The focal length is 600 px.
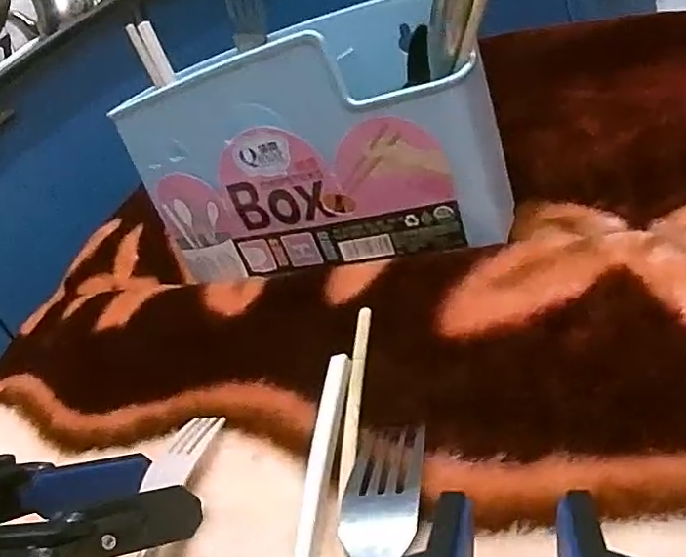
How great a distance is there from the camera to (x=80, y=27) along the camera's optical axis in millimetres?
697

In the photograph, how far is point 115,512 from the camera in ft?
0.563

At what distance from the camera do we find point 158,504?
0.184 metres

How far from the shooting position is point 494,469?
16.2cm

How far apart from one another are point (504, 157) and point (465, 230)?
0.240 feet

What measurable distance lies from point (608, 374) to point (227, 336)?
6.81 inches

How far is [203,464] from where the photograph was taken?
21.9 centimetres

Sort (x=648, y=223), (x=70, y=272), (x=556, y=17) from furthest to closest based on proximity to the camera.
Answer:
(x=556, y=17), (x=70, y=272), (x=648, y=223)

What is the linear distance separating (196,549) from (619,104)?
0.310m

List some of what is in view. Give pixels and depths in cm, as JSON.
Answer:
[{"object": "wooden chopstick", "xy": [354, 393], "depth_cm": 20.5}, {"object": "metal fork", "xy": [383, 499], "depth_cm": 16.3}, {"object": "white chopstick", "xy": [316, 470], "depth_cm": 18.3}]

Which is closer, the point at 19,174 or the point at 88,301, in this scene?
the point at 88,301

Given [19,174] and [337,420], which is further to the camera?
[19,174]

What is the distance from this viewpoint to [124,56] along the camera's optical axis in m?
0.750

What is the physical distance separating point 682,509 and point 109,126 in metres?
0.814

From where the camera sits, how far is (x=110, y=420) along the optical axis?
272 mm

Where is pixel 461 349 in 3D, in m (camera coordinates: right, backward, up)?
(0.042, -0.207, -0.025)

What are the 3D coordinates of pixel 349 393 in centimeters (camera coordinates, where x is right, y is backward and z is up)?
(0.2, -20.6, -4.0)

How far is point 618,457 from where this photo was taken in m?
0.147
